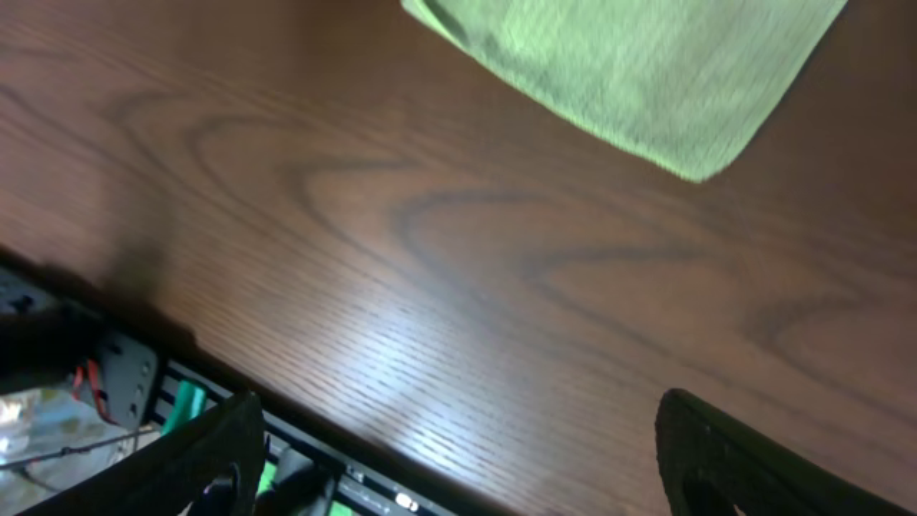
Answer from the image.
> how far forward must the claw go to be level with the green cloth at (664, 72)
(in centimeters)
23.6
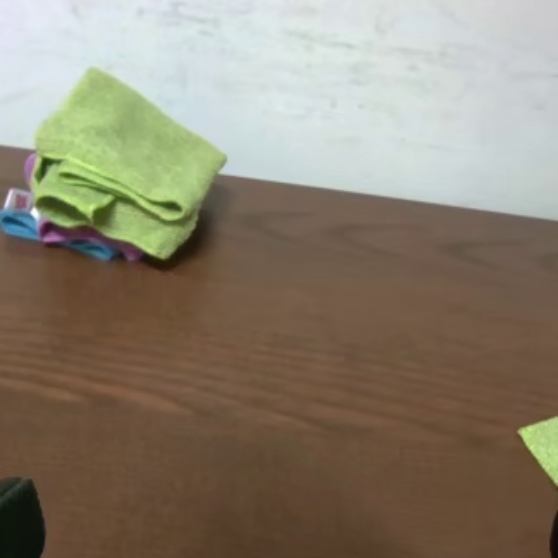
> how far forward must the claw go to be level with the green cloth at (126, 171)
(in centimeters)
33.8
